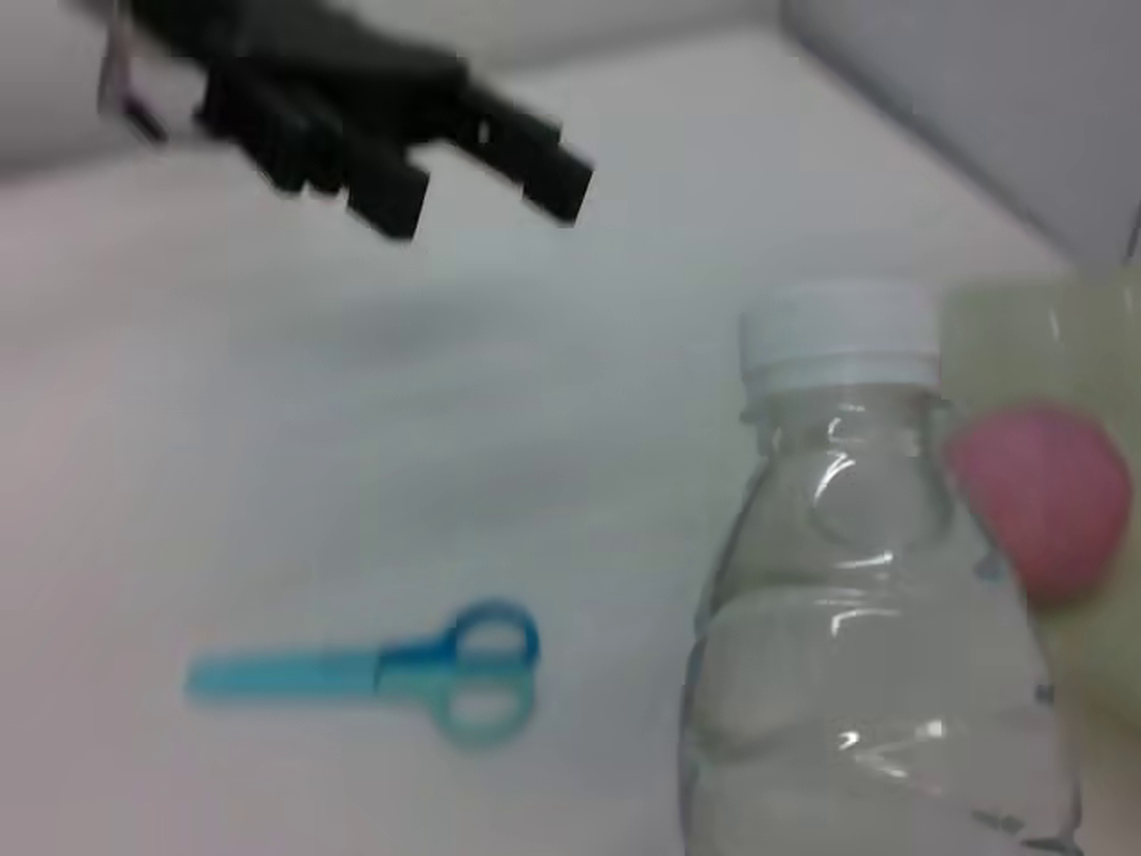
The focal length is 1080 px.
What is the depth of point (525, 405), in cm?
48.8
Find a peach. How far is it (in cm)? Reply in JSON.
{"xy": [1034, 491], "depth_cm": 34.9}
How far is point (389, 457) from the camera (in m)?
0.47
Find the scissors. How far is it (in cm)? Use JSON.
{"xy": [384, 669], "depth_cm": 37.3}
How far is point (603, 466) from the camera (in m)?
0.45
